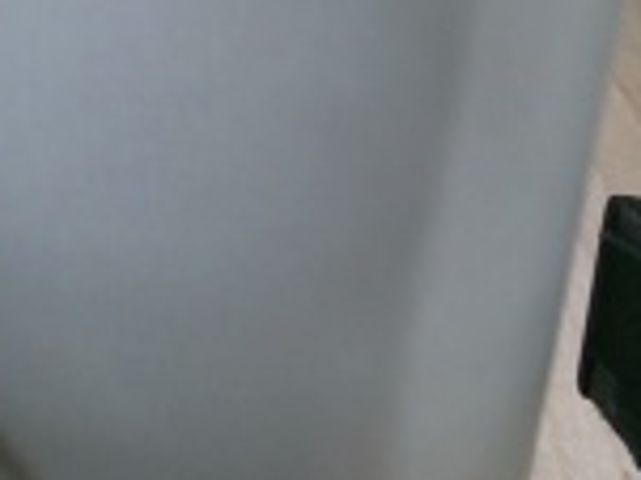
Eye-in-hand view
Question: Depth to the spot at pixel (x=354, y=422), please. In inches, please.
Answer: 2.6 in

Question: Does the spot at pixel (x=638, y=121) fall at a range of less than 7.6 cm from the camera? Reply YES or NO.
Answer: NO

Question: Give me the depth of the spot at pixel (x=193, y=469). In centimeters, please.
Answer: 6.5 cm

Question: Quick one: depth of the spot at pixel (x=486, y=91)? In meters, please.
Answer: 0.055 m

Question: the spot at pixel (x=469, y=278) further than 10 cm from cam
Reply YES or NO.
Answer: NO

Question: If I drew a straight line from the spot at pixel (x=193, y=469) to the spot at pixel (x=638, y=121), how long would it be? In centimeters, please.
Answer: 13.3 cm

